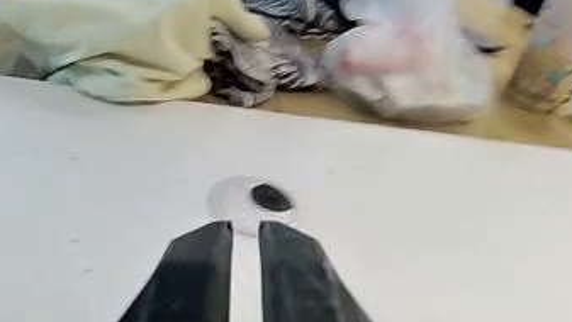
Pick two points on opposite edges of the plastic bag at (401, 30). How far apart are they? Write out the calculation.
True size ≈ 12.9 cm
Opposite edges: (324, 63), (454, 9)
Size in pixels = sqrt((454 - 324)^2 + (63 - 9)^2) = 141 px
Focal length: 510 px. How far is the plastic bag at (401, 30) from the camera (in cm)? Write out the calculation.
Depth = focal length * true size / size in pixels = 510 * 12.9 / 141 = 46.7 cm
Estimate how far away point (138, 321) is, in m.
0.068
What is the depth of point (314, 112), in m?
0.461
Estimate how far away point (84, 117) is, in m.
0.342
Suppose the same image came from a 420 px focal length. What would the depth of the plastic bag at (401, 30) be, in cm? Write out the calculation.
Depth = focal length * true size / size in pixels = 420 * 12.9 / 141 = 38.4 cm
